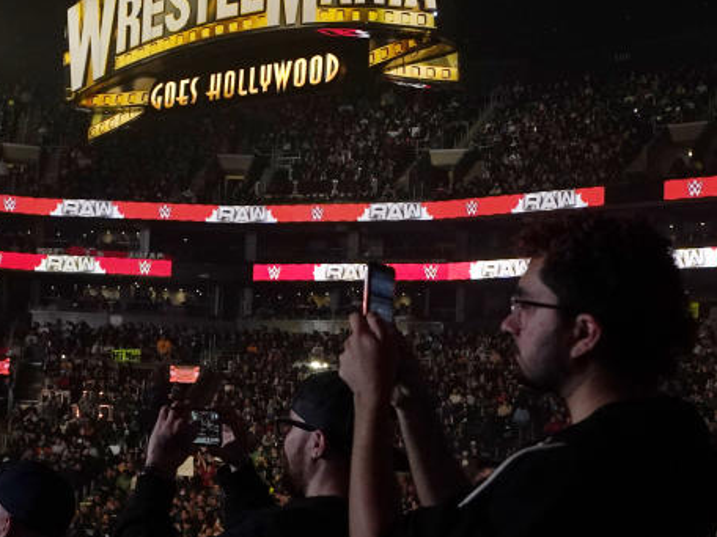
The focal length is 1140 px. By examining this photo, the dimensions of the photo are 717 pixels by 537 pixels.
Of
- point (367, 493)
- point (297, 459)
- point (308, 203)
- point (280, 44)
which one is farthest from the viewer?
point (308, 203)

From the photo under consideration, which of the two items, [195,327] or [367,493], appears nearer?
[367,493]

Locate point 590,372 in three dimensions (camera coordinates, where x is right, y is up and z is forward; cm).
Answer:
(46, -21, 231)

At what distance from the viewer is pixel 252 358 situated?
38.0 m

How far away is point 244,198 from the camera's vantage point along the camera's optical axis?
4433 cm

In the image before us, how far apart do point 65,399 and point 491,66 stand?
74.0 ft

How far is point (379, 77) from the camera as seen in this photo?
26120 mm

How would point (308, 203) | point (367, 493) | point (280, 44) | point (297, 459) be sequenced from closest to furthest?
point (367, 493) < point (297, 459) < point (280, 44) < point (308, 203)

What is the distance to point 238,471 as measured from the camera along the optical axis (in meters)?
3.54

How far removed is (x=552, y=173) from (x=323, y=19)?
16731mm

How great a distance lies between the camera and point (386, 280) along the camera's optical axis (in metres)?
2.94

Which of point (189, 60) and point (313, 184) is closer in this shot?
point (189, 60)

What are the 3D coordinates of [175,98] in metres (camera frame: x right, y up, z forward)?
(-4.17, 3.86, 25.95)

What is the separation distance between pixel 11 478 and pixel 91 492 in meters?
21.3

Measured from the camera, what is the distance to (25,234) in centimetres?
4494

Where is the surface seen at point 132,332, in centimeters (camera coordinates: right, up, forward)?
(-812, -228, 4041)

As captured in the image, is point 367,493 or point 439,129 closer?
point 367,493

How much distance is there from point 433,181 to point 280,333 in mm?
7920

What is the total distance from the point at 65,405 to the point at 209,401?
95.7 feet

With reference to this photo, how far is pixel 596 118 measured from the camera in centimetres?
3996

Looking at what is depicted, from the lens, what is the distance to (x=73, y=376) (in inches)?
1324

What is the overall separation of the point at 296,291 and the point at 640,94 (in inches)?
576

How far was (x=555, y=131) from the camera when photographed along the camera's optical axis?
4038 centimetres
